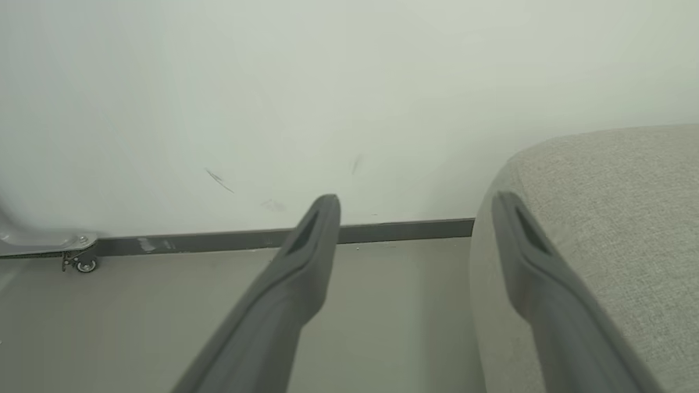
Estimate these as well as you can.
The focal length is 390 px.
Estimate the true distance between the small caster seen at (83, 265) and the spot at (190, 323).

Approximately 12.3 inches

What distance is there between the spot at (697, 360) and the spot at (59, 9)?

Approximately 33.6 inches

What distance separates the spot at (59, 9) from the camera?

Approximately 25.1 inches

Depth order question: does the small caster seen at (83, 265) come after the spot at (379, 114) going away from the camera?

Yes

Can you see whether the spot at (371, 357) or the spot at (697, 360) is farther from the camera?

The spot at (371, 357)

depth of the spot at (409, 369)

Approximately 22.6 inches

I want to know how far the spot at (69, 51) is from the camera.

Approximately 26.4 inches

Give me the range from the camera to the spot at (190, 323).

Approximately 28.3 inches

